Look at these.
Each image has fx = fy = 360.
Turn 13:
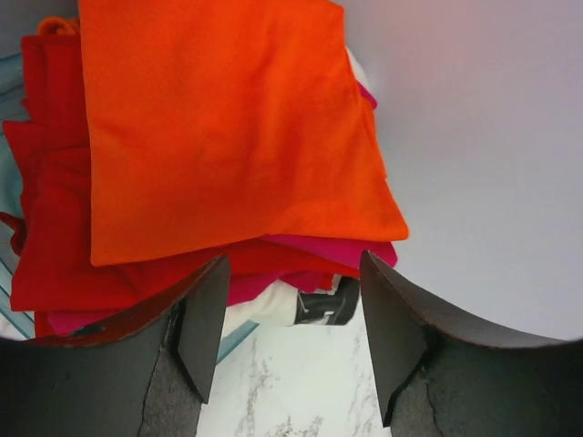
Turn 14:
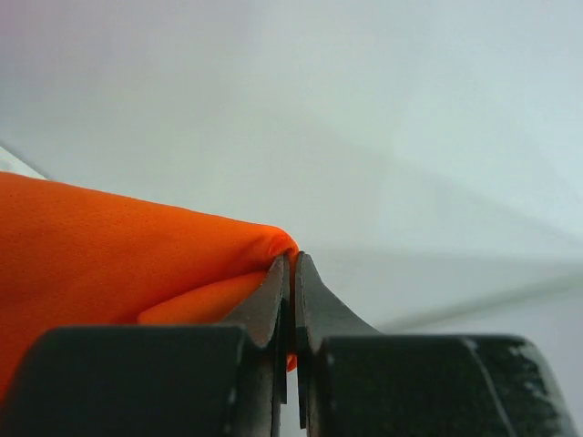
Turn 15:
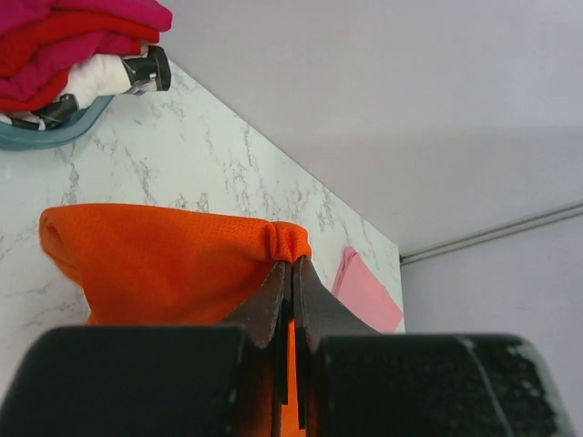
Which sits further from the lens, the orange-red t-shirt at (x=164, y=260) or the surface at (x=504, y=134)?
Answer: The surface at (x=504, y=134).
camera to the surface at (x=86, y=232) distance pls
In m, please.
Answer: About 0.152m.
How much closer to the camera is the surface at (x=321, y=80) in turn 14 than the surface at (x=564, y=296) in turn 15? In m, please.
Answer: 0.324m.
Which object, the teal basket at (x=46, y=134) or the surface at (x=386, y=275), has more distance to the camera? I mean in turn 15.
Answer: The surface at (x=386, y=275).
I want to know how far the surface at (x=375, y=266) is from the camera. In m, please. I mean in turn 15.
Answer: About 0.960m.
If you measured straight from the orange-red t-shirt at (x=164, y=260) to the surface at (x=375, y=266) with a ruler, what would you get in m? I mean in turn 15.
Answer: About 0.857m.
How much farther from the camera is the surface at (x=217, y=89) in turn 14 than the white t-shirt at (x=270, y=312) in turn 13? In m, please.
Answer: 0.203m.
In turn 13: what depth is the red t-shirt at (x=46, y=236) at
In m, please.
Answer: About 0.213m.
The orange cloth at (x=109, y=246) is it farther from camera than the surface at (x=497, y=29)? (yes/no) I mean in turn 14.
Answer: No.
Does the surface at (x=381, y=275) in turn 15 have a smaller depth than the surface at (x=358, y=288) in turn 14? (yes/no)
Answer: No.
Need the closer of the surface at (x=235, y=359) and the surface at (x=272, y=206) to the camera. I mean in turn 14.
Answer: The surface at (x=235, y=359).
